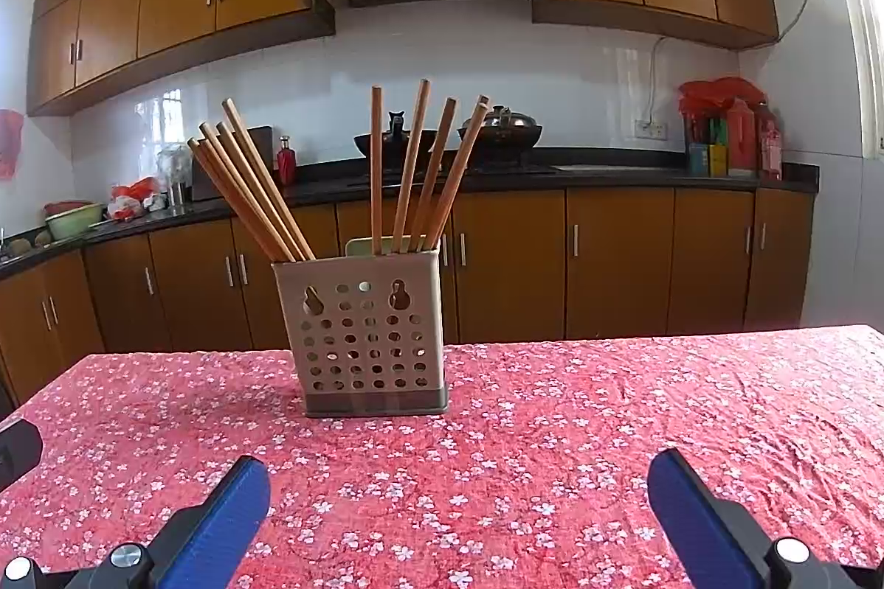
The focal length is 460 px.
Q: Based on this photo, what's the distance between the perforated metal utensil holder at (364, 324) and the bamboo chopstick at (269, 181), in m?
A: 0.134 meters.
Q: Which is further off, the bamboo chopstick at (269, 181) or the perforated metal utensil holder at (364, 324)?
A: The perforated metal utensil holder.
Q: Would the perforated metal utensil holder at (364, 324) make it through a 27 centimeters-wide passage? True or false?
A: True.
